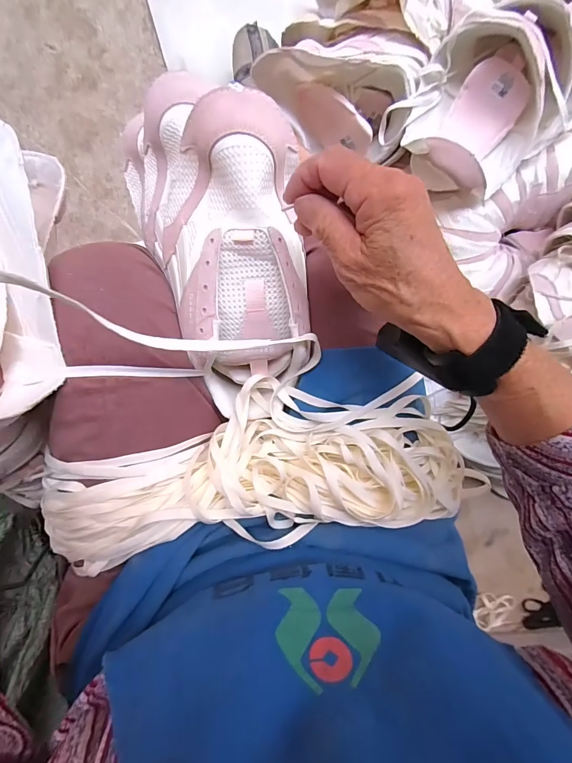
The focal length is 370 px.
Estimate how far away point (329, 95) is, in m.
0.479
